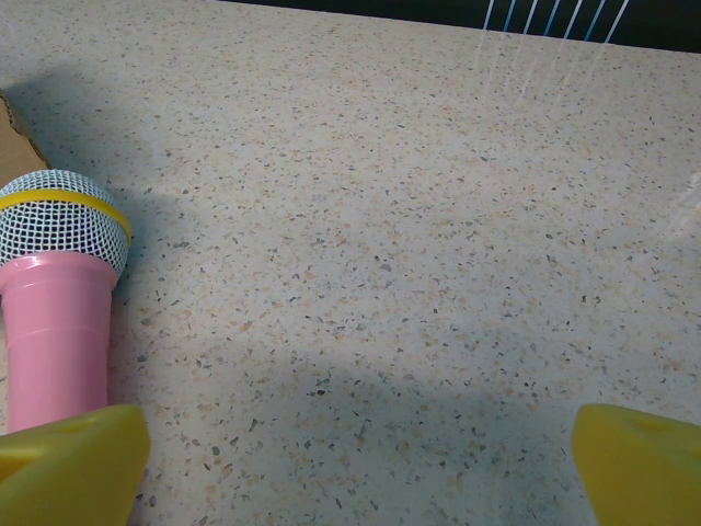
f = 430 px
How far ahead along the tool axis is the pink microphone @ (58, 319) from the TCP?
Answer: 5.5 centimeters
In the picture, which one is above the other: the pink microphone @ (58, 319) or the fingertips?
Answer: the pink microphone @ (58, 319)
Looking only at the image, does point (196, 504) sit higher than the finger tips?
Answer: no
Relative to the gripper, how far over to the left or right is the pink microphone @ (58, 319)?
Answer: left 10.3 centimeters
